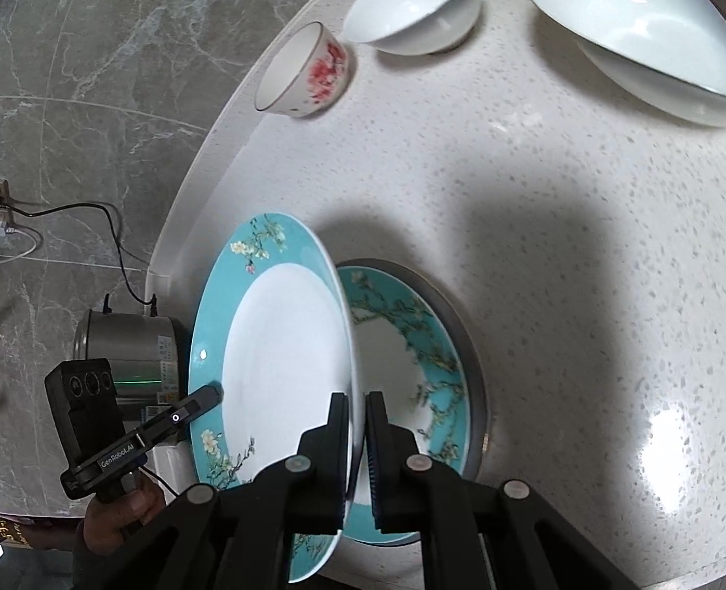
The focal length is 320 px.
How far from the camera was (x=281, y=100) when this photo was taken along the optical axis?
0.792ft

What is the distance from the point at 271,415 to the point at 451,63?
0.279 m

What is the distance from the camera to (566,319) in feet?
0.416

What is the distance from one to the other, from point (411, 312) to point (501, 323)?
0.167ft

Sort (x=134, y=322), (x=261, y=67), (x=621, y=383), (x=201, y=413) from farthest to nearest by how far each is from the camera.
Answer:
(x=134, y=322) > (x=261, y=67) > (x=201, y=413) > (x=621, y=383)

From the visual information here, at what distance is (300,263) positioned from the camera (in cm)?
17.1

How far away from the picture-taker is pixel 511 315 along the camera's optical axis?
147mm

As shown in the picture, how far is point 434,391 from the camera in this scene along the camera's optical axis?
0.536 feet

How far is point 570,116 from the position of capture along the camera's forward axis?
128 mm

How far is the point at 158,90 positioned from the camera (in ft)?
0.991

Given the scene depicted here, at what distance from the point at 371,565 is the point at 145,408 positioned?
0.400m

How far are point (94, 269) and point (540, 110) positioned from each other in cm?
87.2

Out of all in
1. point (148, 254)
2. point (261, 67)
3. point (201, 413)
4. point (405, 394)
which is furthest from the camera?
point (148, 254)

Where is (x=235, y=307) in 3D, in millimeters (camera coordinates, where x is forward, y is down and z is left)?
(222, 8, 94)

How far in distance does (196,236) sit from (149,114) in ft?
0.867

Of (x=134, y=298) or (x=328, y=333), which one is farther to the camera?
(x=134, y=298)

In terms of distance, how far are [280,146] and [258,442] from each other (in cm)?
31.9

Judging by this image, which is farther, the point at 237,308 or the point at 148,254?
the point at 148,254

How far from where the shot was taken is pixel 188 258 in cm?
56.5

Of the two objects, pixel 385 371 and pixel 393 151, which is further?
pixel 393 151

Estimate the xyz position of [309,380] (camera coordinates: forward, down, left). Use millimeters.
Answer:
(160, 44, 28)

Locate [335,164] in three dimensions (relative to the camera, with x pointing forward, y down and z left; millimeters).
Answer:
(262, -114, 23)

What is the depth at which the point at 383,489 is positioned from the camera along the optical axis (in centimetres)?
6.7
